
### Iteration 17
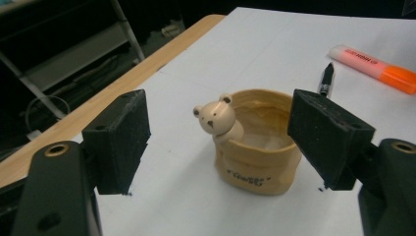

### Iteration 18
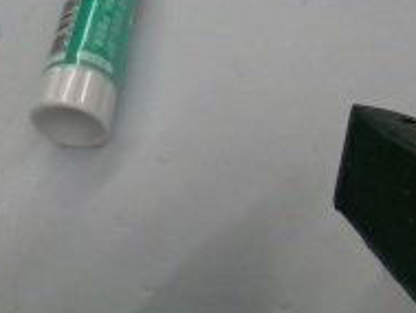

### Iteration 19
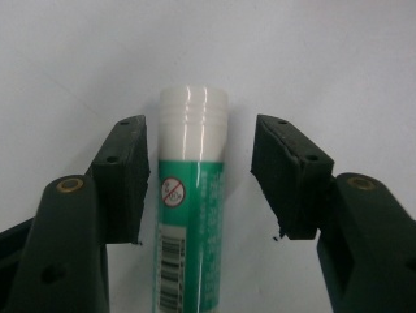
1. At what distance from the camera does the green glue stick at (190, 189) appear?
Roughly 9.5 cm
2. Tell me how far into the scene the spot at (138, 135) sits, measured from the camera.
Roughly 9.4 cm
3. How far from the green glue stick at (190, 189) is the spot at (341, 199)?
Roughly 4.5 cm
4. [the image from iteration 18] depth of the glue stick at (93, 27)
Roughly 15.0 cm
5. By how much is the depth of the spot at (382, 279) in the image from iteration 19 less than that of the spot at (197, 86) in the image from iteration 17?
29.5 cm
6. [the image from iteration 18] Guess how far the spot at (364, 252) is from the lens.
Roughly 13.1 cm
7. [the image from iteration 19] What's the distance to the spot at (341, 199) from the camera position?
Roughly 7.1 cm
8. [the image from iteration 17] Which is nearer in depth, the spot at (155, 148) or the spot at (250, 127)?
The spot at (250, 127)
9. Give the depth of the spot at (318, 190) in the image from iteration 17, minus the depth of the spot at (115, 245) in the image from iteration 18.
6.0 cm
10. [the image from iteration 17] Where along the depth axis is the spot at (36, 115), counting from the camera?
Roughly 140.1 cm
